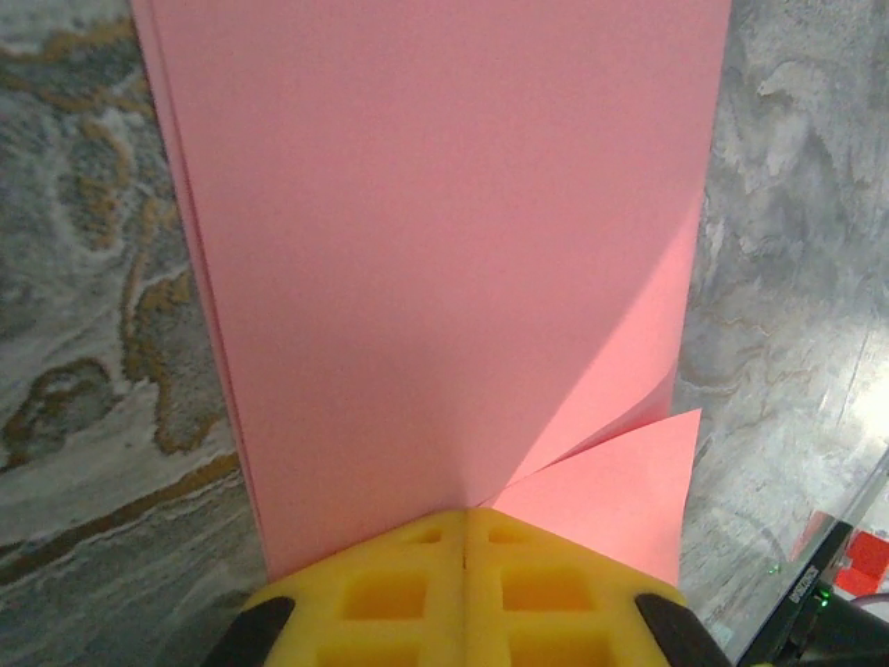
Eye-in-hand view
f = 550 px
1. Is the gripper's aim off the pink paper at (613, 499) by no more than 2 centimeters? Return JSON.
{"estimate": false}
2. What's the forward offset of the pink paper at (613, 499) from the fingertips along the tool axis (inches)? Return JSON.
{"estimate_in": 1.2}
